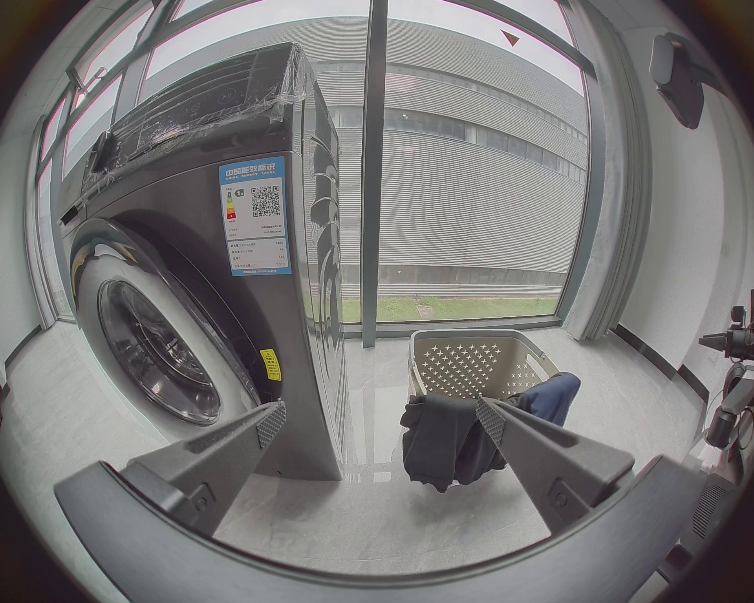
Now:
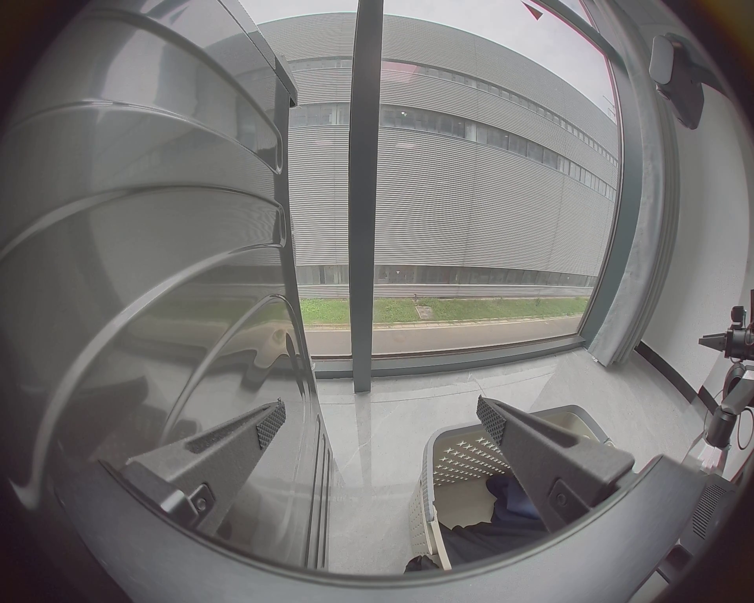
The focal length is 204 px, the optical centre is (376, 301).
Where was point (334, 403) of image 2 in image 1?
[348, 354]
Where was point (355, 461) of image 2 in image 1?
[364, 390]
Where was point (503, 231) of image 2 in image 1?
[476, 225]
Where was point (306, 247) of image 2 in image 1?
hidden
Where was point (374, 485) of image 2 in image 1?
[378, 405]
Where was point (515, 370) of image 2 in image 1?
hidden
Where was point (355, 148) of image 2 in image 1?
[367, 170]
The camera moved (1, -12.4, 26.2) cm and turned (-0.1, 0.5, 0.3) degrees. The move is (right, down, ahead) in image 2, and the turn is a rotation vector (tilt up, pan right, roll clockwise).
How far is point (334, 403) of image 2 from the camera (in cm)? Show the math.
Match in image 1: (348, 354)
Lens distortion: too large to triangulate
Depth ≈ 70.9 cm
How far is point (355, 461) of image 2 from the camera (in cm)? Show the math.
Match in image 1: (364, 390)
Lens distortion: too large to triangulate
Depth ≈ 51.6 cm
